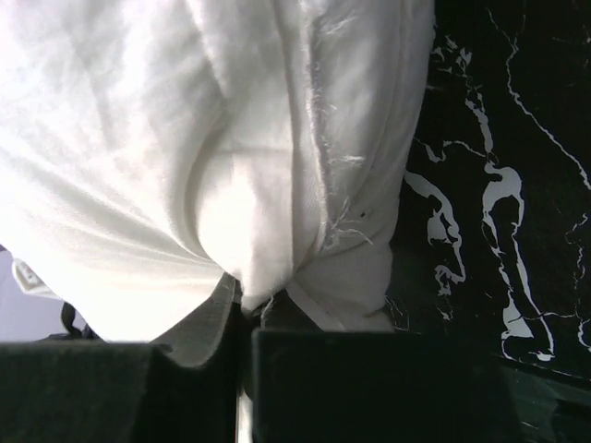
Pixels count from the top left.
- proximity winner the spot at (x=493, y=115) vs the spot at (x=467, y=201): the spot at (x=493, y=115)
- deeper of the spot at (x=525, y=338) and the spot at (x=0, y=100): the spot at (x=525, y=338)
- real distance the spot at (x=525, y=338) to the spot at (x=57, y=215): 23 cm
